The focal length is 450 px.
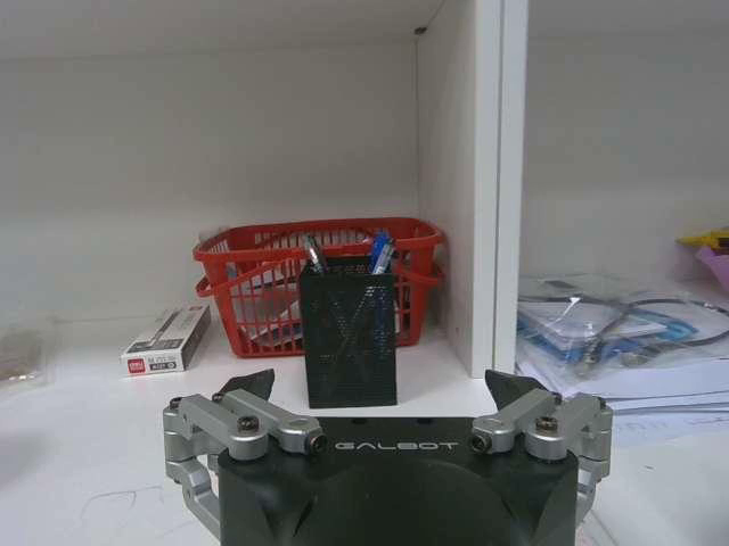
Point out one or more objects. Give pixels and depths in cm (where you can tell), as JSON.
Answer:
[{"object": "red basket", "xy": [268, 239], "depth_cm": 58.0}, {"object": "black mesh pen holder", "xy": [350, 337]}]

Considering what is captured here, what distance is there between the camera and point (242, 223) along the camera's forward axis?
0.584m

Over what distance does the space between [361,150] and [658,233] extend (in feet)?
1.423

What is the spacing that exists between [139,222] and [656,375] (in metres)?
0.587

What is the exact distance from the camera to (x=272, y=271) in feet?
1.353

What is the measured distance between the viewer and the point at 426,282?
1.420ft

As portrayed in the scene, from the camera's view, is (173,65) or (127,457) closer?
(127,457)

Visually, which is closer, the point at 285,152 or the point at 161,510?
the point at 161,510

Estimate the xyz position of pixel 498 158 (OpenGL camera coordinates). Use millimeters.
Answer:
(109, 92, -347)

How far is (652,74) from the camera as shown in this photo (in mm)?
562

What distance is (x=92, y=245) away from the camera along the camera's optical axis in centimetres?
57.9

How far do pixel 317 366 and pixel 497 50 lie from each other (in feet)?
0.897

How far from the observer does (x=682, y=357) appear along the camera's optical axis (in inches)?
15.00

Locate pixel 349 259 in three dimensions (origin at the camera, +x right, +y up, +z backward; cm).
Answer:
(-0.9, 1.5, -39.8)

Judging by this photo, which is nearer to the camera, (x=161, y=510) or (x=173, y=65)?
(x=161, y=510)

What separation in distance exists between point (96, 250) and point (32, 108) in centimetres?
18.2

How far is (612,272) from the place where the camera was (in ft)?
2.086

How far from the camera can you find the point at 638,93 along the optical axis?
56.9cm
